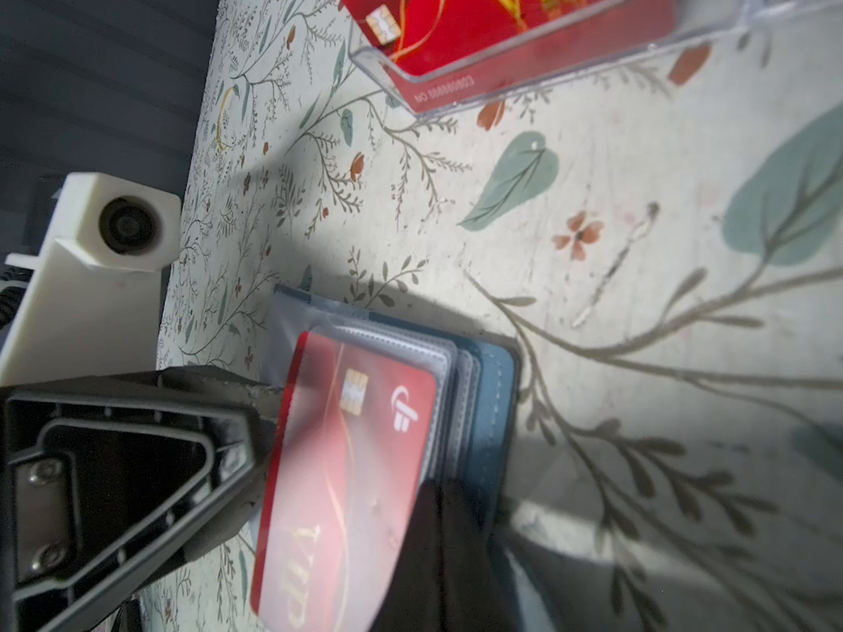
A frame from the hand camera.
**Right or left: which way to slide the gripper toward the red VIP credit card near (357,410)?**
left

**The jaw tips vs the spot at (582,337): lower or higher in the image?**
lower

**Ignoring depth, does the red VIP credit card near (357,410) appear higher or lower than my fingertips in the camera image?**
higher

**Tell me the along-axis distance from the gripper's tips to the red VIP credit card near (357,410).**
2.1 centimeters

